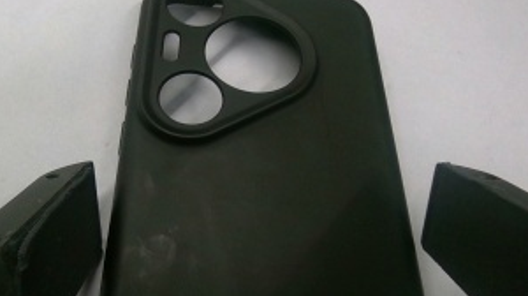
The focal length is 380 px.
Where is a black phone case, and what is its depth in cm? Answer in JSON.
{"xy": [261, 295], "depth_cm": 8.8}
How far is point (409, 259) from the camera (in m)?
0.094
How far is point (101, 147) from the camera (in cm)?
11.1
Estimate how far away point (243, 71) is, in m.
0.127
